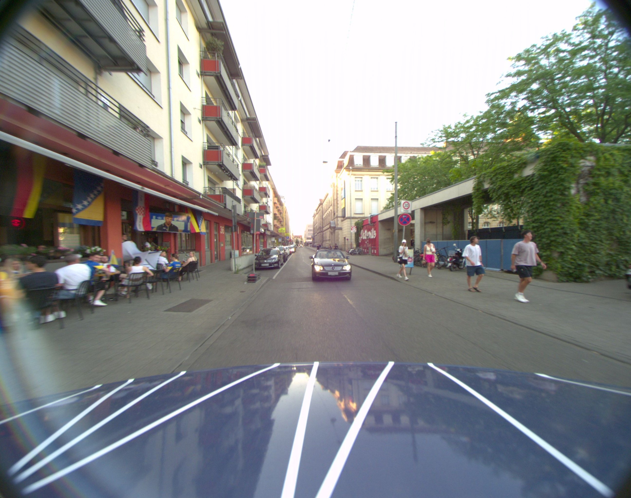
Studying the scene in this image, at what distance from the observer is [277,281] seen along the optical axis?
10.8 m

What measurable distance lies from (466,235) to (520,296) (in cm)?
1327

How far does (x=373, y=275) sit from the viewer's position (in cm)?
1263

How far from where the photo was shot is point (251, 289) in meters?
8.68

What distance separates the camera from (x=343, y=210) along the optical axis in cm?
5219

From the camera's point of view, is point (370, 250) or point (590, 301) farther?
point (370, 250)

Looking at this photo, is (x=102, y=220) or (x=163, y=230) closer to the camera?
(x=102, y=220)

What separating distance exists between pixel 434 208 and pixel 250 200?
18716 mm

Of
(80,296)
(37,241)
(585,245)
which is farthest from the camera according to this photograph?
(37,241)

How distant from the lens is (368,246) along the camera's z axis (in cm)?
3048

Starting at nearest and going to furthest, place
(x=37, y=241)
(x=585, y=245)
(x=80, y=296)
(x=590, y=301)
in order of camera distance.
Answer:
(x=80, y=296), (x=590, y=301), (x=585, y=245), (x=37, y=241)

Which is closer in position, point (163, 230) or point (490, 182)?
point (163, 230)

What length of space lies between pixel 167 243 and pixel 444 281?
1270 cm

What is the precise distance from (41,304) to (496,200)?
14.9 metres

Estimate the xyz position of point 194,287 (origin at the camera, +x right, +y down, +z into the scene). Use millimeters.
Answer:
(-4742, 1410, 8629)

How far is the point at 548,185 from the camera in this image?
808 cm

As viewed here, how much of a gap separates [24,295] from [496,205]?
14954 millimetres

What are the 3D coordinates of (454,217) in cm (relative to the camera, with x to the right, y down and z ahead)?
(1115, -278, 1791)

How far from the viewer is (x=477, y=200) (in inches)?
449

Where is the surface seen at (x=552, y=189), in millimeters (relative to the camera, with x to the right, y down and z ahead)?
(8468, -2220, 7967)

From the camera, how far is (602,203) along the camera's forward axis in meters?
8.03

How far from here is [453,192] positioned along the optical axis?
1344 centimetres

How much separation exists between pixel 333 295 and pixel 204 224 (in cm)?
1080
